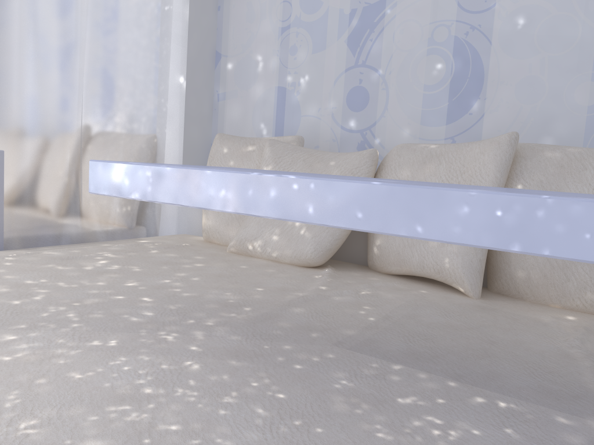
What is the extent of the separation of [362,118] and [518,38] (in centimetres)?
67

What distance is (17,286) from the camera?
1.35 metres

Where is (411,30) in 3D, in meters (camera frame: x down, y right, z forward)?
(-0.78, 0.46, 2.08)

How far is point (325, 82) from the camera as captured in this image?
2322 millimetres

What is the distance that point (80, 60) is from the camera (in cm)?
214

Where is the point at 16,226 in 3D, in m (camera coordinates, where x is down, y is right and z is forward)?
(0.02, -1.11, 2.03)

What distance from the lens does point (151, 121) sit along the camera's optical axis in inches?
97.3

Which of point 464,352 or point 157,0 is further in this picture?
point 157,0

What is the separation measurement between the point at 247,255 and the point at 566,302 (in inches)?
43.8

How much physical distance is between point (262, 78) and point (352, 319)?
1610 millimetres

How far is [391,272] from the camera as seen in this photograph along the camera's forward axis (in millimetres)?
1800

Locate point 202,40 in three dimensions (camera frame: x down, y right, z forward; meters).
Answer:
(-0.92, -0.48, 2.59)

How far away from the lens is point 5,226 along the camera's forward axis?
1959 mm

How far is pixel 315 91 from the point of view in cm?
235

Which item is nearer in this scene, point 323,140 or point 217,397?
point 217,397

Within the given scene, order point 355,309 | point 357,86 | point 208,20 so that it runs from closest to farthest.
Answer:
point 355,309 → point 357,86 → point 208,20

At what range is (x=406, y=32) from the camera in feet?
6.88

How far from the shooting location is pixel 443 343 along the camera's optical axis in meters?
1.11

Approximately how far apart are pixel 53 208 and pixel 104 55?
0.69 m

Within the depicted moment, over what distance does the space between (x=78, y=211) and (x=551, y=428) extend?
6.39 feet

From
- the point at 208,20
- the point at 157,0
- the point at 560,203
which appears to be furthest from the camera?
the point at 208,20

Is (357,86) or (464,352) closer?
(464,352)

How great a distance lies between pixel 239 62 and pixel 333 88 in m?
0.58
